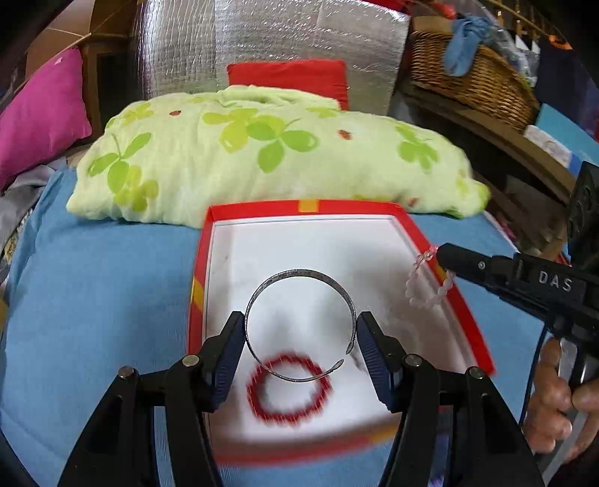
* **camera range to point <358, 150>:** 271 millimeters
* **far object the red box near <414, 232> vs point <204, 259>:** the red box near <414, 232>
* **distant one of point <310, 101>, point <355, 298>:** point <310, 101>
